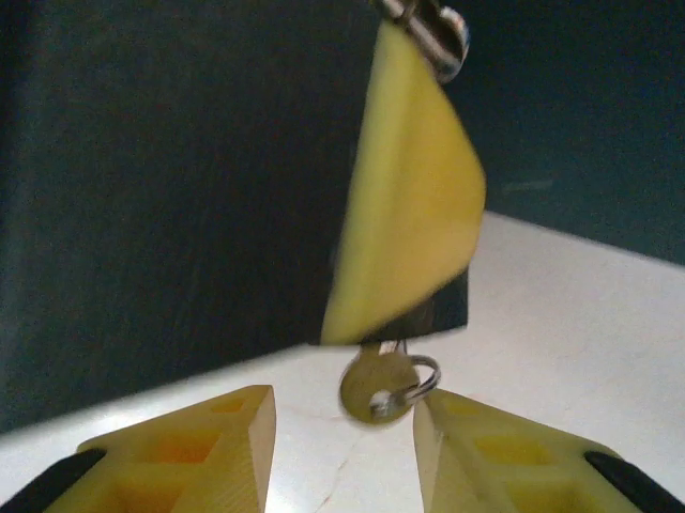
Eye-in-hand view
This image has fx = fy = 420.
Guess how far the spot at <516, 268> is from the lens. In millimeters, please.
187 mm.
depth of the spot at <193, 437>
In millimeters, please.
73 mm.
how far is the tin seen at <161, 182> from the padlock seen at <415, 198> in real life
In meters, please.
0.027 m.
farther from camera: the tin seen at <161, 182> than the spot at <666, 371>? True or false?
False.
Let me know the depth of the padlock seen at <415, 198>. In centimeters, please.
4.9 cm.
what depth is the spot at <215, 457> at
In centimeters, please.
6.3 cm.
